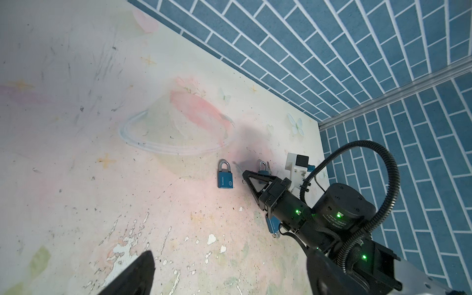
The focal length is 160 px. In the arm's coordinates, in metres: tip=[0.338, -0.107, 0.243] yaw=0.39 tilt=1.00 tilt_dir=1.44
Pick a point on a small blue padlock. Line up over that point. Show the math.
Small blue padlock: pixel (225, 176)
Going straight down, the gripper lands at: (137, 238)
Gap right in the image ≈ 0.160 m
Gap up in the image ≈ 0.115 m
Image right, in the arm's axes = (cos(yaw), sin(yaw)) = (cos(0.39), sin(0.39)) = (0.925, 0.380)
Image up, in the arm's axes = (-sin(yaw), cos(yaw)) = (-0.380, 0.925)
Move = gap right * image right + gap up * image up = 0.160 * (0.925, 0.380) + 0.115 * (-0.380, 0.925) = (0.104, 0.167) m
Target = tip + move = (0.338, -0.107) + (0.104, 0.167) = (0.442, 0.060) m
Length of the move = sqrt(0.104^2 + 0.167^2) = 0.197 m
Lined up before moving (within 0.02 m)? 0.197 >= 0.02, so no
